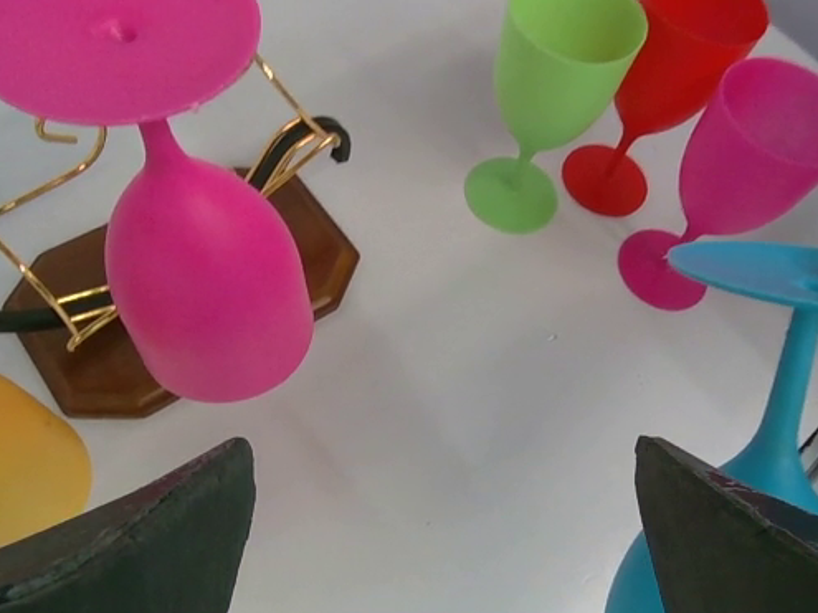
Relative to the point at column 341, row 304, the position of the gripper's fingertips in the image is lower.
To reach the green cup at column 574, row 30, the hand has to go right.
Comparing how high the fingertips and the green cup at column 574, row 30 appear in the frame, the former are lower.
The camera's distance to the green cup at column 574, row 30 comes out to 0.406 metres.
